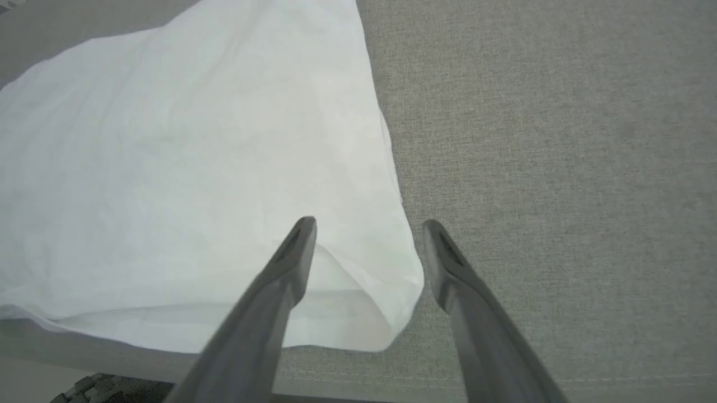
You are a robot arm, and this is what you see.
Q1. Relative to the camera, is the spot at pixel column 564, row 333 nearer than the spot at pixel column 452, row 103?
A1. yes

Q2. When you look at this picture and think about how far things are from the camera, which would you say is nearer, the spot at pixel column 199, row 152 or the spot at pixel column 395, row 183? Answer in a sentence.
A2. The spot at pixel column 395, row 183 is in front.

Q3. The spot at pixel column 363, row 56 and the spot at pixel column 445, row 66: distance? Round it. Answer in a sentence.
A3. My estimate is 5 centimetres.

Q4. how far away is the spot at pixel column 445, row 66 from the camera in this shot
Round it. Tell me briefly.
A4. Maybe 16 centimetres.

